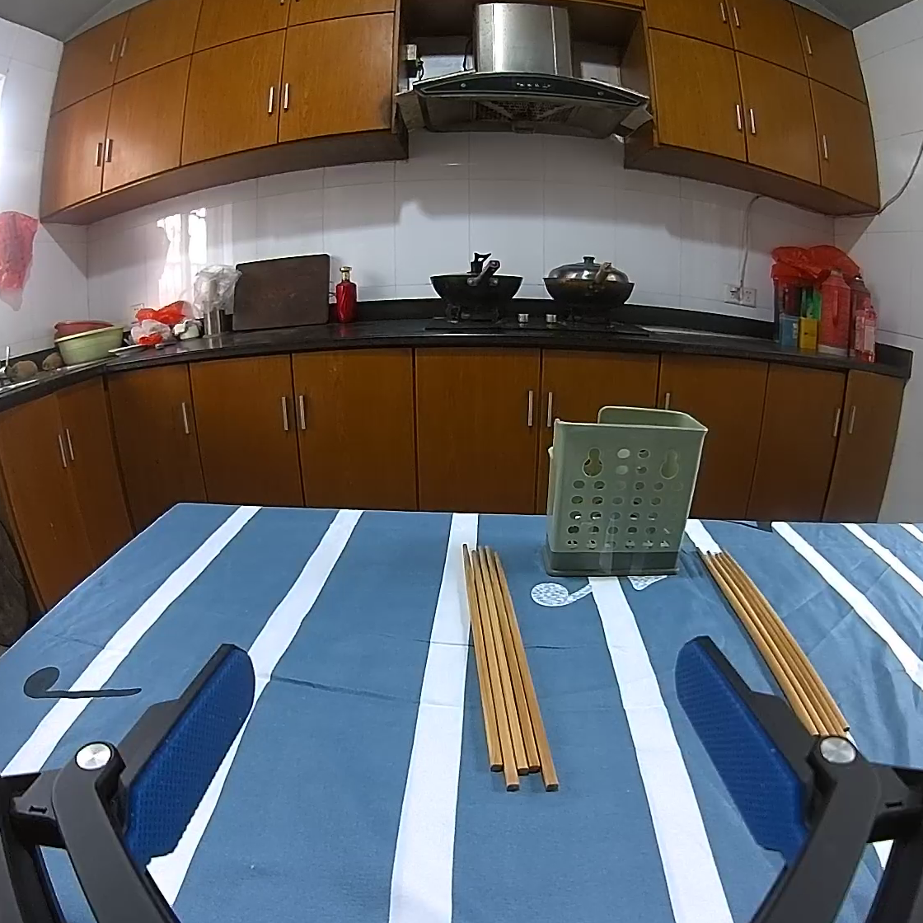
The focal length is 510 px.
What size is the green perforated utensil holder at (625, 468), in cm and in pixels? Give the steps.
Actual size ≈ 15.7 cm
Edge pixels: (619, 575), (631, 407)
Size in pixels = √((631 - 619)² + (575 - 407)²) = 168 px
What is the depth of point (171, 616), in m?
0.374
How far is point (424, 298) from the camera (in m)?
1.929
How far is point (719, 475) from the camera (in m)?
1.603
